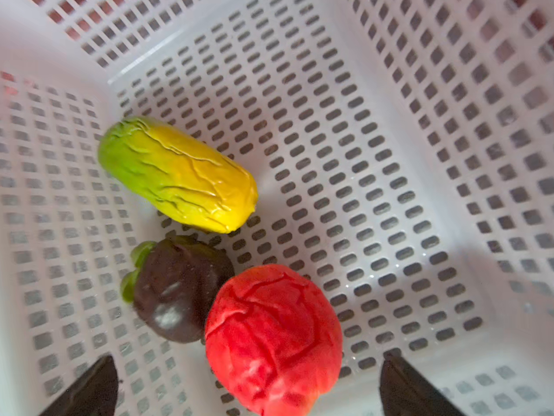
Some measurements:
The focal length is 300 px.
Q1. From the white basket at 400,80, which vertical direction in the image leads to the red fruit at 274,339? Say up or down.
A1. Down

Q2. is the white basket at 400,80 right of my fingertips? (Y/N)
A2. Y

Q3. So in this frame, is the red fruit at 274,339 off to the right or the left of the gripper?
A3. Right

Q4. Does steering the gripper right carry it toward the yellow-green fruit at 192,183? (Y/N)
A4. N

Q5. On the screen, which way vertically is the white basket at 400,80 from the yellow-green fruit at 192,183? Up or down?
A5. Up

Q6. Looking at this image, if the gripper moves 9.6 centimetres forward, will the fingertips travel beyond the white basket at 400,80? (Y/N)
A6. N

Q7. If the gripper travels 2 centimetres the way it's pointing, do its fingertips pass the point level with the red fruit at 274,339? (Y/N)
A7. N

